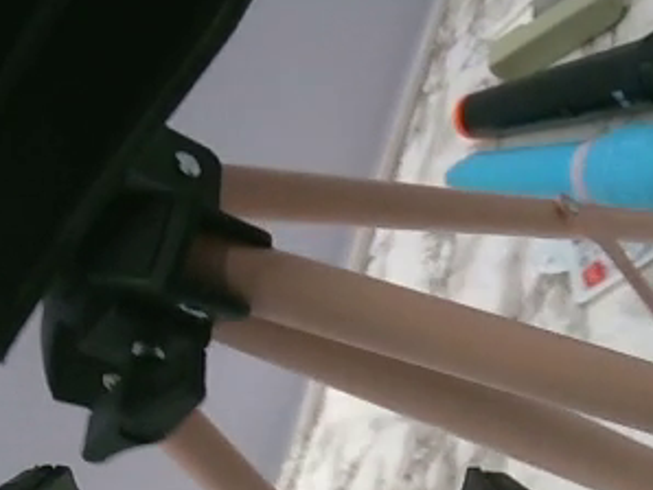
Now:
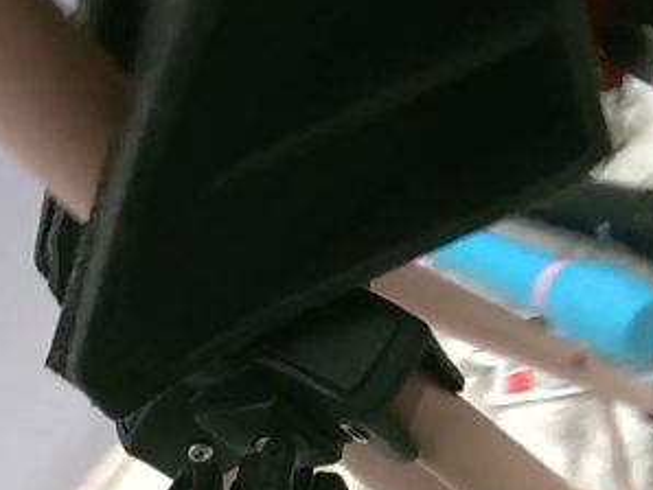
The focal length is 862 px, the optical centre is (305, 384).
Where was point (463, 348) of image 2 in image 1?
[536, 265]
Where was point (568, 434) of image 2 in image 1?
[651, 304]
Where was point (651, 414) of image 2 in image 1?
out of view
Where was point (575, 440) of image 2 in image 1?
out of view
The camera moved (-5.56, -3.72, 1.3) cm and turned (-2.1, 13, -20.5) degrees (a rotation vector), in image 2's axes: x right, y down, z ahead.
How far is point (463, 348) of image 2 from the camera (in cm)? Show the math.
Same point in image 1: (536, 265)
Lens distortion: small
With the camera's turn undone = (536, 265) rotated by (2.1, -13, 20.5) degrees = (371, 290)
Disparity in x = 371 - 463 = -92 px
Pixels from centre = 371 - 305 = 66 px
Depth = (focal length × move right - pixels from centre × move ahead) / disparity = (862 × (-5.56) - 66 × 1.3) / (-92) = (-4792.72 - 85.8) / (-92) = -4878.52 / (-92) = 53.0 cm
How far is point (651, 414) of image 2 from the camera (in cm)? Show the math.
Same point in image 1: out of view, so can't triangulate
Estimated depth ≈ 41.2 cm
